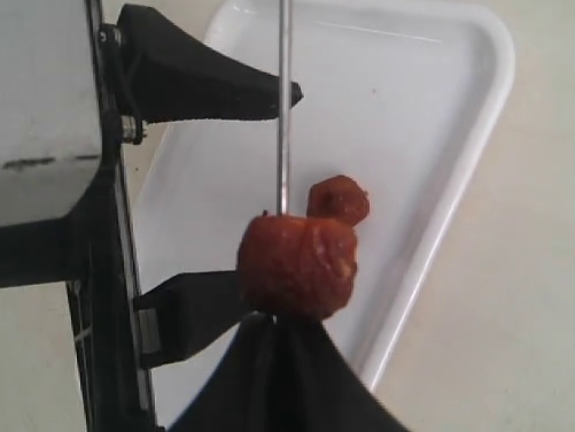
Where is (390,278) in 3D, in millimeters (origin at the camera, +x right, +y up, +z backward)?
(41, -25, -228)

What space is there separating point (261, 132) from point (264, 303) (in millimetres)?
199

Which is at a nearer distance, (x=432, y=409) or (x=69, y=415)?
(x=432, y=409)

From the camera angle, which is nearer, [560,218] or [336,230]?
[336,230]

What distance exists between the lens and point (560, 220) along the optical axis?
194 millimetres

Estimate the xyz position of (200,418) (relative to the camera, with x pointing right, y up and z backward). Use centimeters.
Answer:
(-1.2, -2.8, -7.8)

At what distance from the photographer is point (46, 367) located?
39.1 centimetres

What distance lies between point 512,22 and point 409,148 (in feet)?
0.201

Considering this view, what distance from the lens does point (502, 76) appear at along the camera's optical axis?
21.5cm

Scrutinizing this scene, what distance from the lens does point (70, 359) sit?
373mm

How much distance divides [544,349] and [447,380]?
36 millimetres

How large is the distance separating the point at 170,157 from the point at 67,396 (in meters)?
0.169

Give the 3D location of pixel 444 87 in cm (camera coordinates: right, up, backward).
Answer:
(6.4, 5.2, -23.1)

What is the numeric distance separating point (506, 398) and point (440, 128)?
10.3 centimetres

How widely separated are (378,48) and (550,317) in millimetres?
136

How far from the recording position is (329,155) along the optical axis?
0.861 feet

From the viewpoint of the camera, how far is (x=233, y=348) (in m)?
0.100

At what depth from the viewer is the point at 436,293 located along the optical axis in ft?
0.707

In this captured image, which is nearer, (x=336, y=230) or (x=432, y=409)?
(x=336, y=230)

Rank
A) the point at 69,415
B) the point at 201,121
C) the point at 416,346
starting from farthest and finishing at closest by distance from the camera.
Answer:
1. the point at 69,415
2. the point at 201,121
3. the point at 416,346

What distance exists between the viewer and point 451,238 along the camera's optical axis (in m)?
0.216

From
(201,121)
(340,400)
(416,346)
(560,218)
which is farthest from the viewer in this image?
(201,121)

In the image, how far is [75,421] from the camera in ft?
1.162
